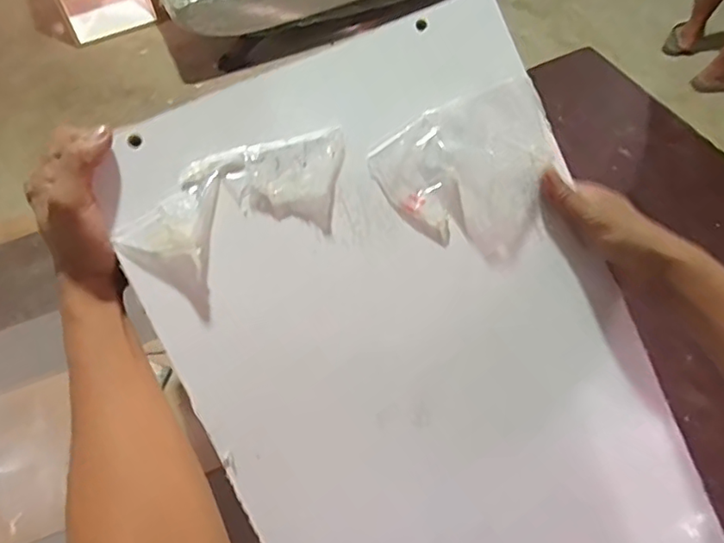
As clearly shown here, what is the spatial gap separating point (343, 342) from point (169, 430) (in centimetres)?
13.9

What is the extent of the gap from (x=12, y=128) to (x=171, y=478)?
2375mm

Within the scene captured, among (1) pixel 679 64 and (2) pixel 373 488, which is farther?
(1) pixel 679 64

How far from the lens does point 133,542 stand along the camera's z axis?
0.921 feet

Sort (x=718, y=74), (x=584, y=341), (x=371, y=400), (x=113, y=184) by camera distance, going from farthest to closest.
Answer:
(x=718, y=74) → (x=584, y=341) → (x=371, y=400) → (x=113, y=184)

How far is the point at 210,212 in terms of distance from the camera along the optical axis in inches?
15.30

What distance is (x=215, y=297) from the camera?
15.32 inches

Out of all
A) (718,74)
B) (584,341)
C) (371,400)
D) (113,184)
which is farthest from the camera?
(718,74)

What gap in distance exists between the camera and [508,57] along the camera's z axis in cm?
46.4

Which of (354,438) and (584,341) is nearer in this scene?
(354,438)

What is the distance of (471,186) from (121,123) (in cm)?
218.9

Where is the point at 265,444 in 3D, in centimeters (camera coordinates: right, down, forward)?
(-7.0, 12.5, 40.4)

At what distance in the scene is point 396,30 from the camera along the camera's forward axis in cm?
43.9

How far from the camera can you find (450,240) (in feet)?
1.461

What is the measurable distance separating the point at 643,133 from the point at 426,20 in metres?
1.771

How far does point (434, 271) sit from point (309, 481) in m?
0.185

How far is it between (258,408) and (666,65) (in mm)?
2492

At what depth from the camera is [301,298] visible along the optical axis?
0.410 metres

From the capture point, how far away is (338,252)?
1.371ft

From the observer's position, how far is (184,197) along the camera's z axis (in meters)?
0.383

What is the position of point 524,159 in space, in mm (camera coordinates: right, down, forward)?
(130, -90, 463)

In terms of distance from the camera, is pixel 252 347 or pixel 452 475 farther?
pixel 452 475

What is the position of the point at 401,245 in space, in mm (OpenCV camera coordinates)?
(29, -20, 433)
